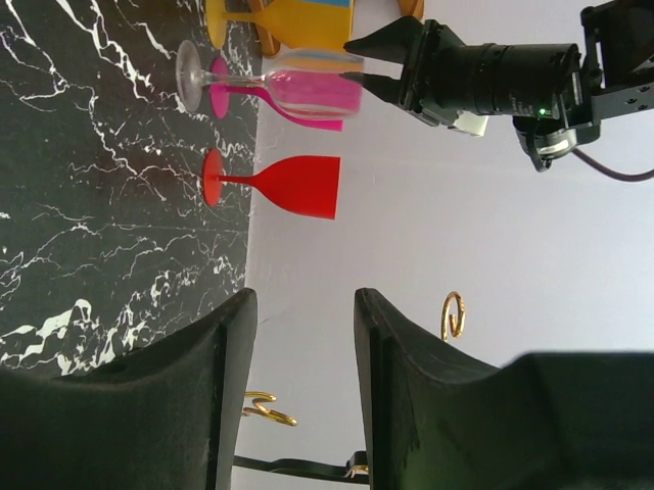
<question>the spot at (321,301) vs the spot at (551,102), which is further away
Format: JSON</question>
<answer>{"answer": "spot at (321,301)"}</answer>
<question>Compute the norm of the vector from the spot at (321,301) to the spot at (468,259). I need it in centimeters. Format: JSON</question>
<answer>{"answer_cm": 29.6}</answer>
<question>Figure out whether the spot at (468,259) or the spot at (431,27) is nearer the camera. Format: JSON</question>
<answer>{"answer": "spot at (431,27)"}</answer>
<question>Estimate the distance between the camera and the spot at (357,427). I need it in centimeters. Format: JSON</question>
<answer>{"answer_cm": 79.5}</answer>
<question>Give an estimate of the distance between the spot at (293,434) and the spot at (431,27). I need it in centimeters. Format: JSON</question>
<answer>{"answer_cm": 74.3}</answer>
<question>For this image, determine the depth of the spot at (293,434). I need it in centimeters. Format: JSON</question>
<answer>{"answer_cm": 80.2}</answer>
